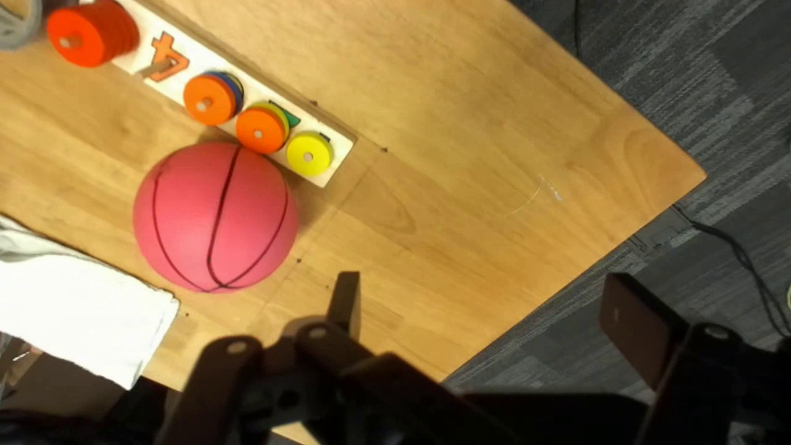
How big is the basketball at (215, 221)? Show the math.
Physical size ≈ 10.8 cm
Endpoints: (190, 145), (237, 288)
Size in pixels = √((237 − 190)² + (288 − 145)²) = 151 px
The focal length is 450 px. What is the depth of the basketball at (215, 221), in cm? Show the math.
Depth = focal length × physical size ÷ size in pixels = 450 × 10.8 ÷ 151 = 32.2 cm
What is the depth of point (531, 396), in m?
0.094
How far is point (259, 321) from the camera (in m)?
0.511
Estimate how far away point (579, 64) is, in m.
0.331
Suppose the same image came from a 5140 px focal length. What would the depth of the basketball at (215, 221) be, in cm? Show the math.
Depth = focal length × physical size ÷ size in pixels = 5140 × 10.8 ÷ 151 = 367.6 cm
